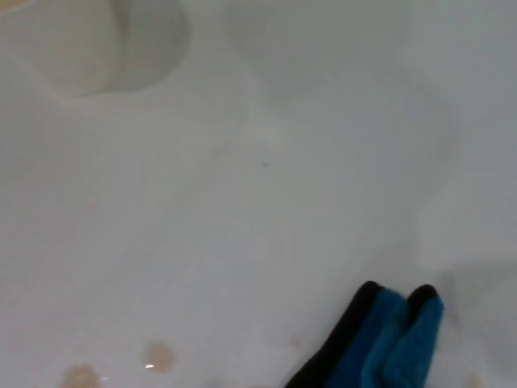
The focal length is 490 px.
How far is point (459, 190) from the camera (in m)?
0.242
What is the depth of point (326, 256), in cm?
23.8
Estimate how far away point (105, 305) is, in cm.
23.8
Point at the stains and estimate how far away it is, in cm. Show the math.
Pixel: (159, 356)
Edge pixels: (145, 357), (174, 357)
Span in pixels = 174 - 145 = 29 px
Actual span ≈ 1.4 cm
Distance from the camera = focal length × actual span / span in pixels = 490 × 1.4 / 29 = 23.7 cm
